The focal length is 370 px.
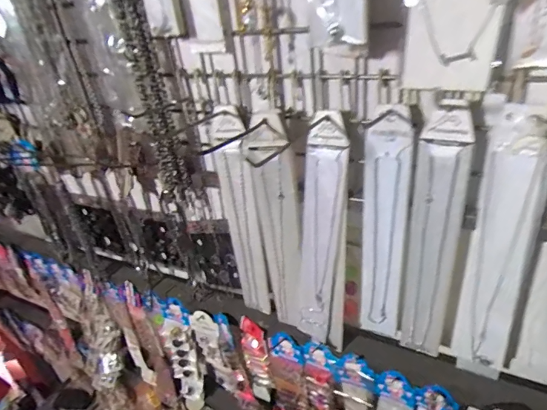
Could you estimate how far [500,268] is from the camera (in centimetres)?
31.3

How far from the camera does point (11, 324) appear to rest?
1.068m

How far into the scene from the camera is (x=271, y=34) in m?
0.337

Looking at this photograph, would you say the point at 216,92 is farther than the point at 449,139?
Yes

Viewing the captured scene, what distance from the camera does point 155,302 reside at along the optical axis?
0.597 m

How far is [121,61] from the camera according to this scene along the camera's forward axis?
41.5 centimetres

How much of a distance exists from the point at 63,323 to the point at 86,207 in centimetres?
37.1

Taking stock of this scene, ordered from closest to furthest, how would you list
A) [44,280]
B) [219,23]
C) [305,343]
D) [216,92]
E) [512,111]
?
[512,111] → [219,23] → [216,92] → [305,343] → [44,280]

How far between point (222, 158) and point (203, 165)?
0.041 metres

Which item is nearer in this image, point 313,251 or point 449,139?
point 449,139

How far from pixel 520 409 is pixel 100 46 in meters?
0.586

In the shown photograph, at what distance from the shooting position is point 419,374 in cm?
44.3

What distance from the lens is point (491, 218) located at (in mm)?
299

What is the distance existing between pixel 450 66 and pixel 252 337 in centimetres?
41.3

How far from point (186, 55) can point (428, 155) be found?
0.265 m

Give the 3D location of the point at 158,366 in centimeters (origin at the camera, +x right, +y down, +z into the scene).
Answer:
(-21.2, 30.1, 70.8)

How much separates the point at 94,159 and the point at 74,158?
2.7 centimetres

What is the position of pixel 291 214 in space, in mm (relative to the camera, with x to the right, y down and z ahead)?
(20, 11, 395)

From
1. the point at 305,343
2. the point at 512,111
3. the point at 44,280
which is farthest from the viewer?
the point at 44,280

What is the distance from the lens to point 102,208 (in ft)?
2.210

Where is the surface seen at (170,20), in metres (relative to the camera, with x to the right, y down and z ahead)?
(-0.095, -0.173, 0.355)

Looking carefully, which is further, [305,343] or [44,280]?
[44,280]

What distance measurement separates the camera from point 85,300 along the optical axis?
71.2 cm
